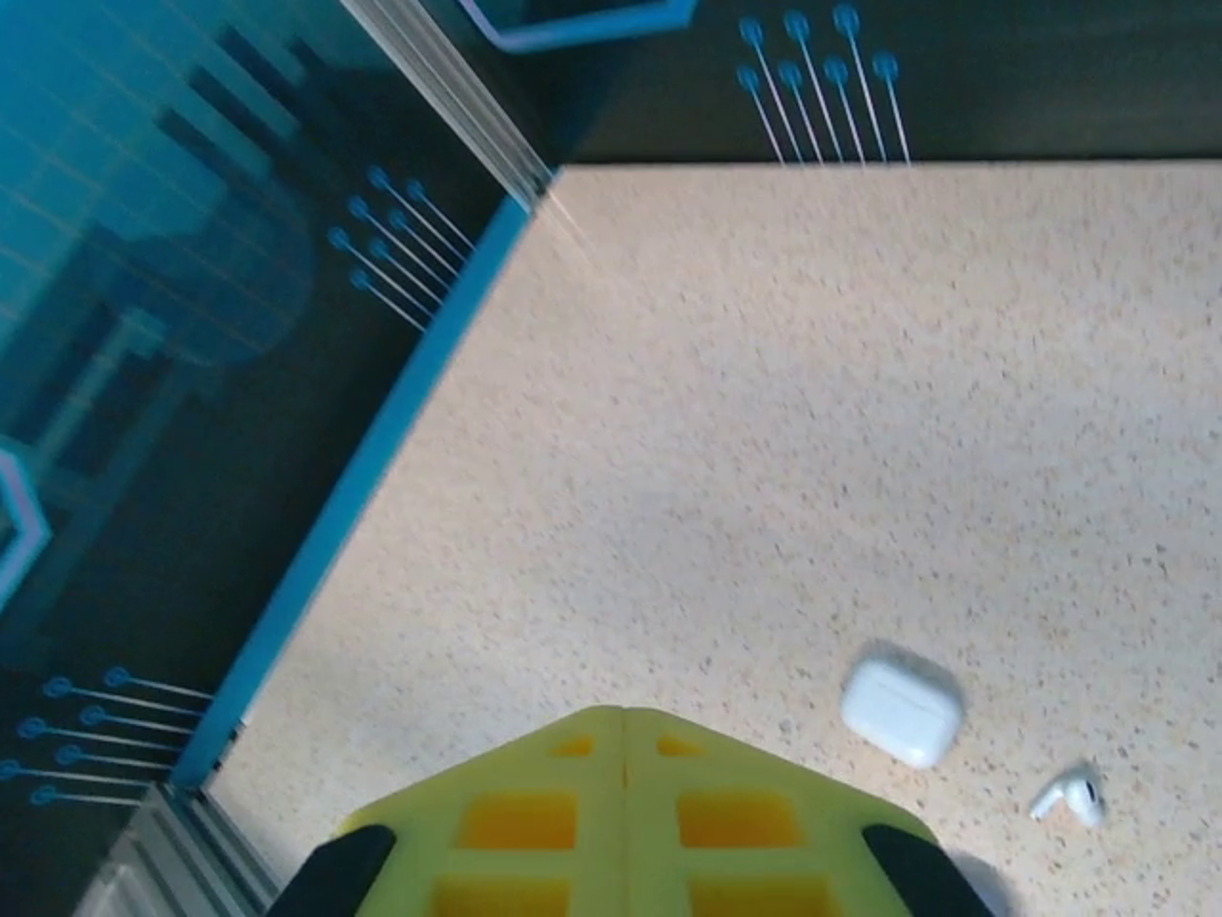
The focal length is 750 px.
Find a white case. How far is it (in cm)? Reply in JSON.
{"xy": [902, 707], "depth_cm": 39.3}
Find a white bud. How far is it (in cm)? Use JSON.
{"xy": [1066, 797], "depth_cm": 35.3}
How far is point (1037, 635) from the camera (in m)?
0.395
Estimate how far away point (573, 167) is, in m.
0.799
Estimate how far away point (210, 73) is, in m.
0.605
